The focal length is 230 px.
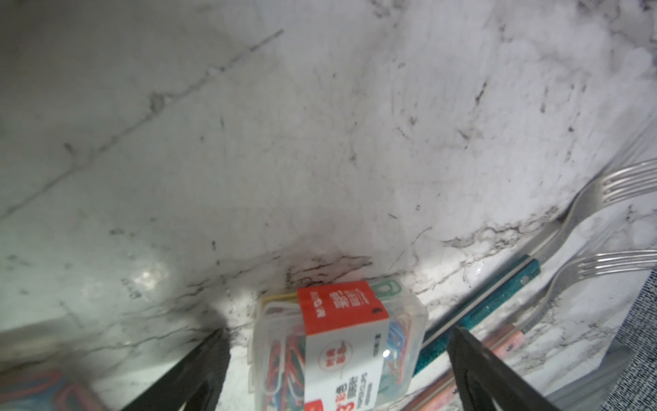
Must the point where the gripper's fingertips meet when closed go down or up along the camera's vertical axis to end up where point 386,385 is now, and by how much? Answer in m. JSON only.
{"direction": "down", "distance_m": 0.021}

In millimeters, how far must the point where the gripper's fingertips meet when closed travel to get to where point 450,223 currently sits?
71

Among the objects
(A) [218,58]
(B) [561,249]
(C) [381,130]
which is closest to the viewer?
(A) [218,58]

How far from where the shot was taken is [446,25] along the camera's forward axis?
7.4 centimetres

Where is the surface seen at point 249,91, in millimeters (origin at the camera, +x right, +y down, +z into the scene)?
(-24, -31, 64)

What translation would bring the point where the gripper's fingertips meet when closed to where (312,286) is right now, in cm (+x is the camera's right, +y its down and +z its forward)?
(-1.0, -2.0, 0.2)

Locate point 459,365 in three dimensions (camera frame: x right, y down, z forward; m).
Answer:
(0.039, 0.047, 0.073)

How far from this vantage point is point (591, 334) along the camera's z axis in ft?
0.747

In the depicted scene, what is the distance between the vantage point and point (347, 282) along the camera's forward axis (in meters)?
0.102

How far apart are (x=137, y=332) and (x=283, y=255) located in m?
0.055

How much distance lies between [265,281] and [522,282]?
14.5 centimetres

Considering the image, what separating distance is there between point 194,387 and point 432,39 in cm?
13.0

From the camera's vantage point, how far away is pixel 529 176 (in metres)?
0.113

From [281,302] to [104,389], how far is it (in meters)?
0.070

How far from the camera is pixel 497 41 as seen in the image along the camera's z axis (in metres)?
0.082

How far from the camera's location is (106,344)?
0.256 feet

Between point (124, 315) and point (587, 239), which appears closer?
point (124, 315)

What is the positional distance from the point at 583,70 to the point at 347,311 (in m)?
0.138

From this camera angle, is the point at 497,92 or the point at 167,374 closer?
the point at 167,374

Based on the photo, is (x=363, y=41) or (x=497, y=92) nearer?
(x=363, y=41)

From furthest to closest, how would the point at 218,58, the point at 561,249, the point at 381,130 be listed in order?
the point at 561,249 → the point at 381,130 → the point at 218,58

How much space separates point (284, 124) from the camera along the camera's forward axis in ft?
0.230

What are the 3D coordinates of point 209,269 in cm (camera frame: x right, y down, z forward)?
(-4.4, 2.0, 8.0)

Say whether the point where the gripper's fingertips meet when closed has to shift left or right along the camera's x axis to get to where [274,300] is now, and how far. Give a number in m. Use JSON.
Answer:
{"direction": "left", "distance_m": 0.024}

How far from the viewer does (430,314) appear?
0.428 feet

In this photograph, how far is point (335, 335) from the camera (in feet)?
0.256

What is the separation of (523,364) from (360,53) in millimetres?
266
